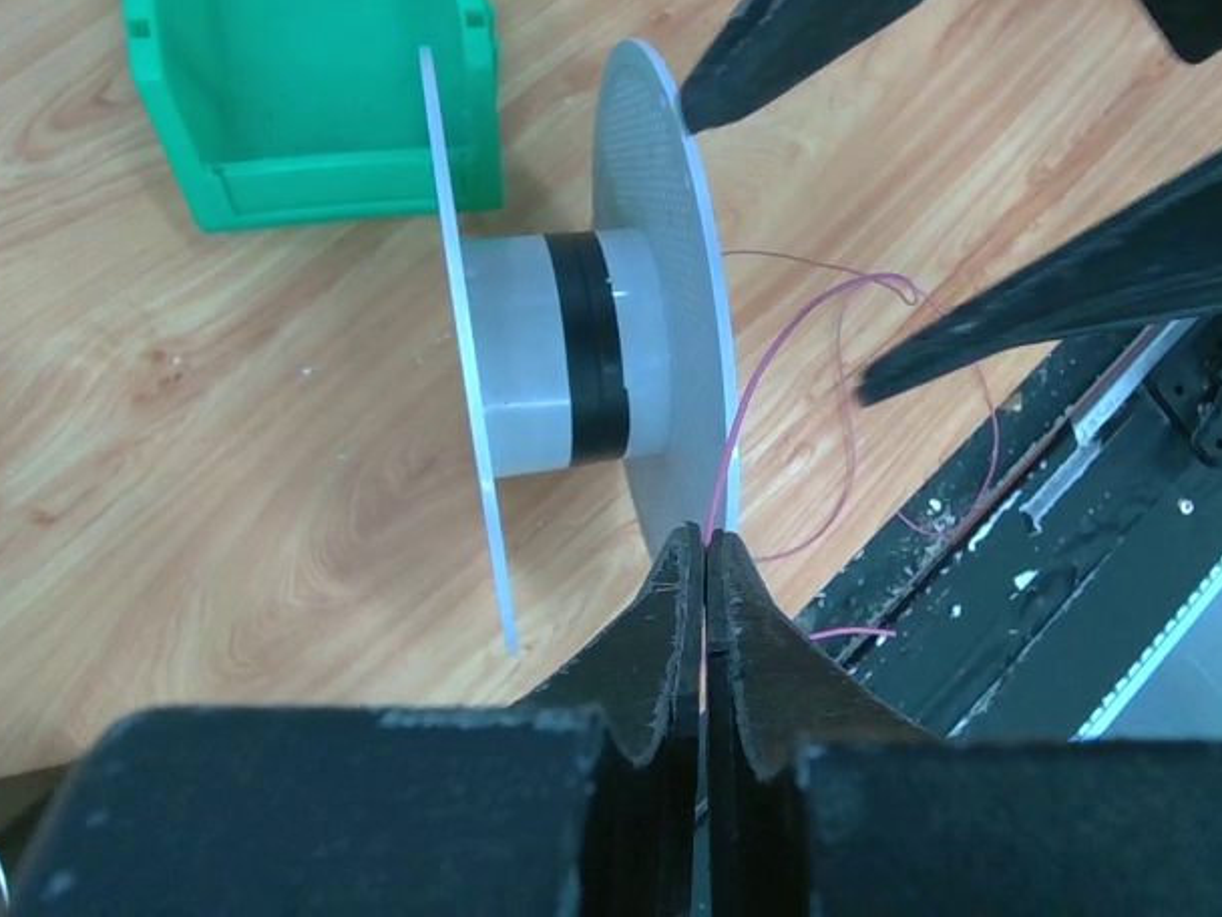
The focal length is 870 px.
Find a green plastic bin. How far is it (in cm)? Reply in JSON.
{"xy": [280, 37], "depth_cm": 37.7}
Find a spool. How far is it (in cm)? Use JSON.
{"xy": [593, 324], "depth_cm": 26.8}
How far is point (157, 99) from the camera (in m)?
0.300
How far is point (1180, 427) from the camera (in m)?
0.482
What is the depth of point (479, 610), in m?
0.391
